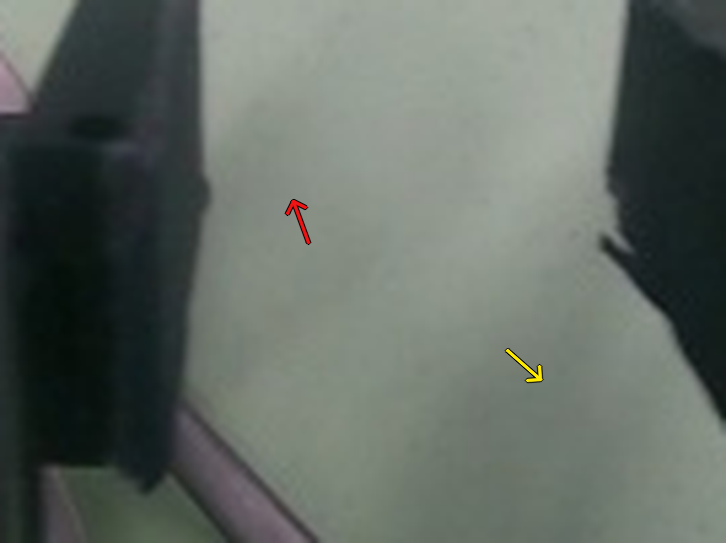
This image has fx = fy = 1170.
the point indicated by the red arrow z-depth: 129mm
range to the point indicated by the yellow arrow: 132mm
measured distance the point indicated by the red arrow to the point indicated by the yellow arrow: 34mm
